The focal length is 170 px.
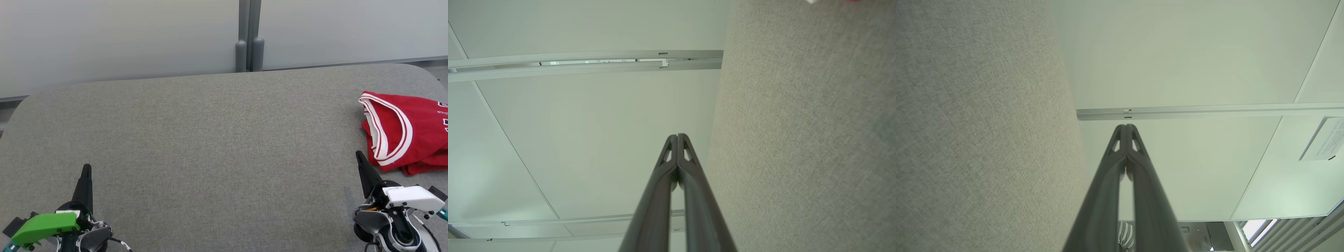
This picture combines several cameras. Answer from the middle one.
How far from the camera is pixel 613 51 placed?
1.800 feet

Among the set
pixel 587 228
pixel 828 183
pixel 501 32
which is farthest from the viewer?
pixel 587 228

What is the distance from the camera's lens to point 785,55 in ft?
0.542

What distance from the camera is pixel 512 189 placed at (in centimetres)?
85.9

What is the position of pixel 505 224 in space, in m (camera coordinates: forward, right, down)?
(1.016, -1.029, 0.604)

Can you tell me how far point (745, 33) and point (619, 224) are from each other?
116.1 cm

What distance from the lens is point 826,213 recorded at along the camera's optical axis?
132mm

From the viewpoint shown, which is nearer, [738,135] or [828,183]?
[828,183]

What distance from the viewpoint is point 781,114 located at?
173 millimetres

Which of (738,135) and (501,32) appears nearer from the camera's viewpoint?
(738,135)

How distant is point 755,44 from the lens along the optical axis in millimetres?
220

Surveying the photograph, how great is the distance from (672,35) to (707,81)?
0.190m

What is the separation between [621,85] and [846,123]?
0.588m

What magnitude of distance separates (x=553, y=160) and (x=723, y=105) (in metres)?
0.792

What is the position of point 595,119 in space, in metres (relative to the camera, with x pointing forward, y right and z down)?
(0.671, -0.293, -0.026)

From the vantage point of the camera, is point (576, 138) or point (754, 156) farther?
point (576, 138)

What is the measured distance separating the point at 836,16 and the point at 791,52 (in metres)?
0.045

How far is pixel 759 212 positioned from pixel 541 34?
0.713m

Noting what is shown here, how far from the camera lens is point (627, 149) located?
0.755 m

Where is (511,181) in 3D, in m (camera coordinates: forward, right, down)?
(0.827, -0.794, 0.269)

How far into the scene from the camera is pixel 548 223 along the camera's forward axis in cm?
102.0

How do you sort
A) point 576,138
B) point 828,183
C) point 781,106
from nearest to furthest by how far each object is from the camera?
point 828,183 → point 781,106 → point 576,138

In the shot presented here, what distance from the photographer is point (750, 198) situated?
0.808ft
